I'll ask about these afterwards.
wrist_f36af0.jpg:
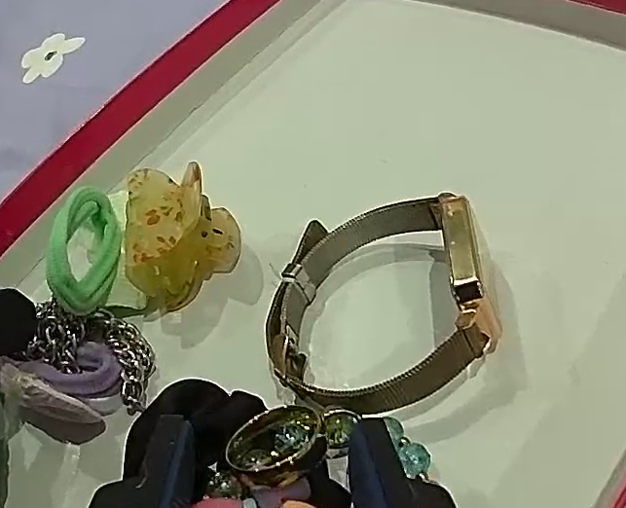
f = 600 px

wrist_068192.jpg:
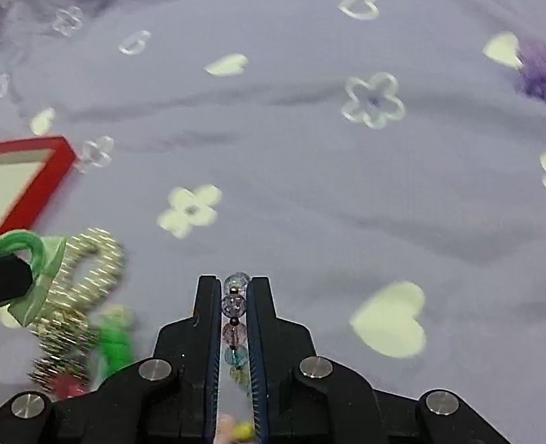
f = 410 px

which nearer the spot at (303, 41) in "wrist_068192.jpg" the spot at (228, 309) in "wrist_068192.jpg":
spot at (228, 309) in "wrist_068192.jpg"
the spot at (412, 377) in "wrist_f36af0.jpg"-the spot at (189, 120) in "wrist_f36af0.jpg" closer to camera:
spot at (412, 377) in "wrist_f36af0.jpg"
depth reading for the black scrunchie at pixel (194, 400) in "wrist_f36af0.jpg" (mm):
140
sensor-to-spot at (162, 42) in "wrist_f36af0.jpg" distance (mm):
279
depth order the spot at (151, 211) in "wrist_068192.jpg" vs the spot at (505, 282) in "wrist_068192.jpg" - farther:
spot at (151, 211) in "wrist_068192.jpg"
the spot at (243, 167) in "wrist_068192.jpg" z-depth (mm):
276
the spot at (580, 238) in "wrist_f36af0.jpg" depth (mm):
156
